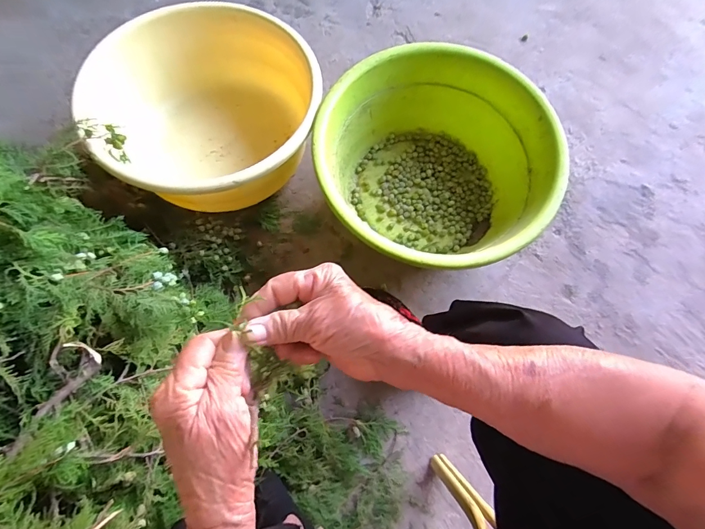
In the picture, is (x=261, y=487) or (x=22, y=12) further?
(x=22, y=12)

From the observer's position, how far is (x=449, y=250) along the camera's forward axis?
2.547 ft

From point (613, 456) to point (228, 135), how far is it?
86.6 cm

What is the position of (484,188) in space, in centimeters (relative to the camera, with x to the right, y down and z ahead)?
(29.3, -16.8, 81.2)

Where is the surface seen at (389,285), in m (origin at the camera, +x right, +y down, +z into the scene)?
(0.079, 0.043, 0.774)

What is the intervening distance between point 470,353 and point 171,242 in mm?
655

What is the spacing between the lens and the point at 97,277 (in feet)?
1.686

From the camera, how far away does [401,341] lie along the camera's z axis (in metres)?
0.243

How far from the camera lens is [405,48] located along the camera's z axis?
696 mm

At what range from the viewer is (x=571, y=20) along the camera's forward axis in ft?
3.202

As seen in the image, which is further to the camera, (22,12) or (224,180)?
(22,12)

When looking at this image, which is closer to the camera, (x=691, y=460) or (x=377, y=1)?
(x=691, y=460)

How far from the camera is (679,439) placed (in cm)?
21.6

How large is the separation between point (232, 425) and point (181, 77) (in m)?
0.812

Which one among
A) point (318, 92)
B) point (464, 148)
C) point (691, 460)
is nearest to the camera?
point (691, 460)

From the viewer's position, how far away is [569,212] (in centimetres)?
82.1

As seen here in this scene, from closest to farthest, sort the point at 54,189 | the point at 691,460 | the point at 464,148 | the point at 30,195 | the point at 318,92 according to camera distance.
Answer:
the point at 691,460 → the point at 30,195 → the point at 54,189 → the point at 318,92 → the point at 464,148

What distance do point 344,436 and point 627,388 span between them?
21.04 inches

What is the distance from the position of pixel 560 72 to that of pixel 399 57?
1.606 ft

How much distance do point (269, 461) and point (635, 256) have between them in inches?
33.63

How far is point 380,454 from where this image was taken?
666 mm

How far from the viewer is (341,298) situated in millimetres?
252

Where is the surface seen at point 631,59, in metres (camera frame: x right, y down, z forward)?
(0.719, -0.529, 0.944)
